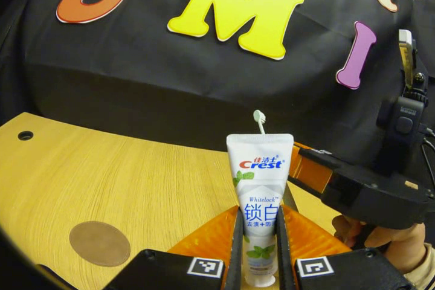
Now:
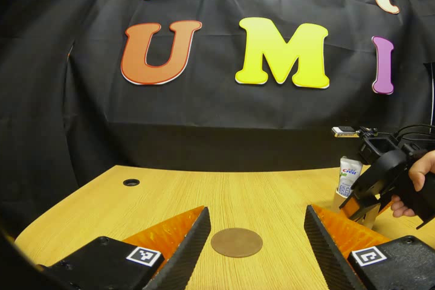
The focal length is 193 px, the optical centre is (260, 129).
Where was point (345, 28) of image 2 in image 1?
[328, 3]
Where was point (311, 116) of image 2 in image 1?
[249, 89]
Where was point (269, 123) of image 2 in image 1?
[191, 87]
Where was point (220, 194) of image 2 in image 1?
[108, 167]
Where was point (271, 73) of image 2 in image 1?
[214, 26]
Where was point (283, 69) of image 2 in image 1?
[231, 26]
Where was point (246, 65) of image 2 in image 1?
[187, 12]
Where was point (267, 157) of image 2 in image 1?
[181, 129]
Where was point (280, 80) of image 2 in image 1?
[223, 37]
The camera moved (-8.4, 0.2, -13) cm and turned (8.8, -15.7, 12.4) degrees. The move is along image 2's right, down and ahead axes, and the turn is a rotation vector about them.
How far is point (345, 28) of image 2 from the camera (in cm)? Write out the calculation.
In image 1: (328, 3)
Lens distortion: too large to triangulate
Depth ~ 64.2 cm
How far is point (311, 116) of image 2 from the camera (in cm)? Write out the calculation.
In image 1: (249, 89)
Lens distortion: too large to triangulate
Depth ~ 66.0 cm
